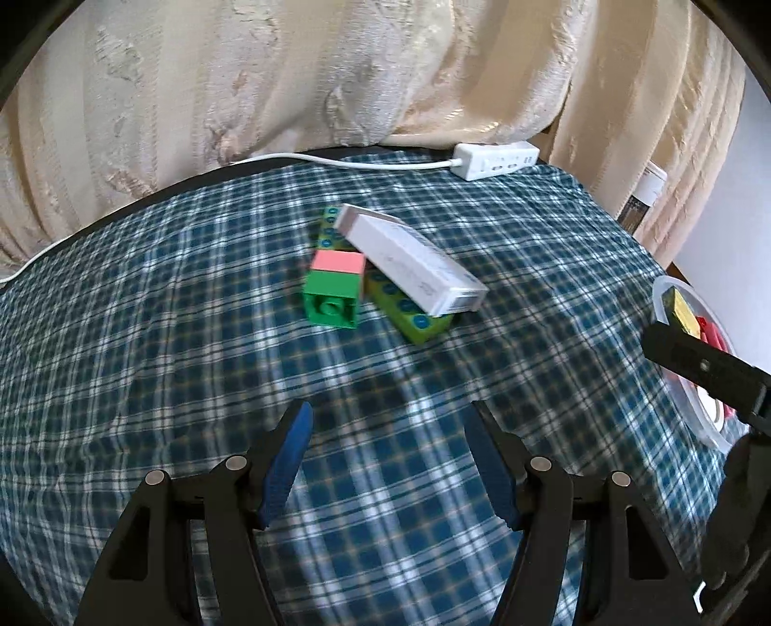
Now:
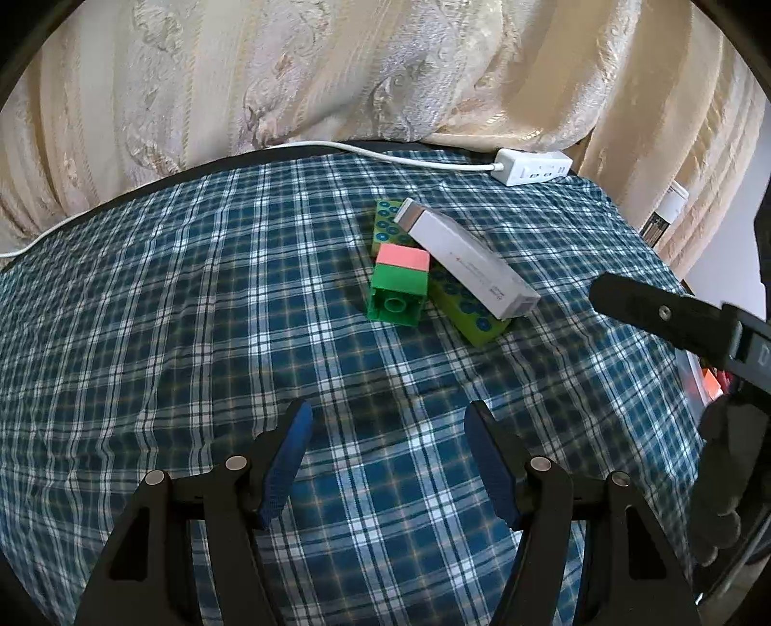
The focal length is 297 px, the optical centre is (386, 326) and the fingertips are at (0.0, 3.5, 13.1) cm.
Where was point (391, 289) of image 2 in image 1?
[323, 294]
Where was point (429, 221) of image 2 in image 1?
[364, 224]
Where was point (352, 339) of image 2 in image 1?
[294, 344]
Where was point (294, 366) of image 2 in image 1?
[240, 371]
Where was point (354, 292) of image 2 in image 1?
[299, 299]
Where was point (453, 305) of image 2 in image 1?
[393, 305]
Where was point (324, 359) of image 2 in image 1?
[267, 364]
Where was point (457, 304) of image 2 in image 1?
[396, 303]
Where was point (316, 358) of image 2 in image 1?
[260, 363]
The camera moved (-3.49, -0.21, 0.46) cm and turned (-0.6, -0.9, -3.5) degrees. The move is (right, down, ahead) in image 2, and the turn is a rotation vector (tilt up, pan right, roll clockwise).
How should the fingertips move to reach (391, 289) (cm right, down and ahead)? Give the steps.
In image 1: (323, 294)
Lens distortion: small
Corrected for the turn = (323, 294) rotated by (0.6, 0.9, 3.5) degrees = (330, 287)
Disparity in x = 330 − 391 = -61 px
Pixels from centre = 330 − 386 = -56 px
Depth = (focal length × move right − pixels from centre × move ahead) / disparity = (297 × (-3.49) − (-56) × 0.46) / (-61) = (-1036.53 − (-25.76)) / (-61) = -1010.77 / (-61) = 16.6 cm
Right of the camera = (x − centre x) × depth / focal length = (391 − 386) × 16.6 / 297 = 0.3 cm
Down from the camera = (y − centre y) × depth / focal length = (289 − 326) × 16.6 / 297 = -2.1 cm
From the fingertips = (right, down, depth) − fingertips = (0.3, -2.1, 16.6) − (0.0, 3.5, 13.1) = (0.3, -5.6, 3.5) cm
Would the fingertips close on that exact spot? no
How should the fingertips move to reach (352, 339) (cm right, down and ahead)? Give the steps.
In image 1: (294, 344)
Lens distortion: small
Corrected for the turn = (294, 344) rotated by (0.6, 0.9, 3.5) degrees = (298, 335)
Disparity in x = 298 − 352 = -54 px
Pixels from centre = 298 − 386 = -88 px
Depth = (focal length × move right − pixels from centre × move ahead) / disparity = (297 × (-3.49) − (-88) × 0.46) / (-54) = (-1036.53 − (-40.48)) / (-54) = -996.05 / (-54) = 18.4 cm
Right of the camera = (x − centre x) × depth / focal length = (352 − 386) × 18.4 / 297 = -2.1 cm
Down from the camera = (y − centre y) × depth / focal length = (339 − 326) × 18.4 / 297 = 0.8 cm
From the fingertips = (right, down, depth) − fingertips = (-2.1, 0.8, 18.4) − (0.0, 3.5, 13.1) = (-2.1, -2.7, 5.3) cm
Would the fingertips close on that exact spot? no
